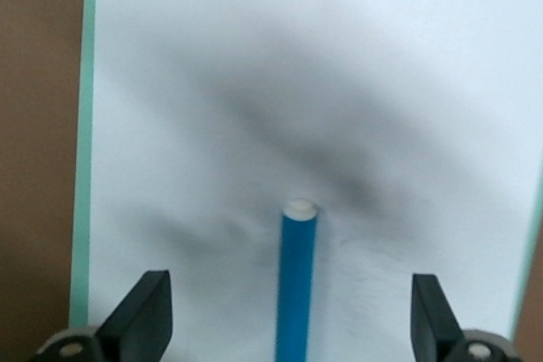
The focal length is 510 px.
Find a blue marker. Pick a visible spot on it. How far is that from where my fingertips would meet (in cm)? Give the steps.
Where the fingertips would meet: at (295, 294), depth ≈ 16.4 cm
Blue marker: at (297, 306), depth ≈ 23.9 cm
Forward = object depth - fingertip depth = 23.9 - 16.4 = 7.5 cm
Right of the fingertips ≈ -0.4 cm
Down from the fingertips ≈ 3.3 cm
Straight-line distance = sqrt(forward^2 + right^2 + down^2) = sqrt(7.5^2 + (-0.4)^2 + 3.3^2) = 8.2 cm
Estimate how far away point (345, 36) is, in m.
0.23
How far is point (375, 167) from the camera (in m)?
0.24
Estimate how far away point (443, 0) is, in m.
0.22
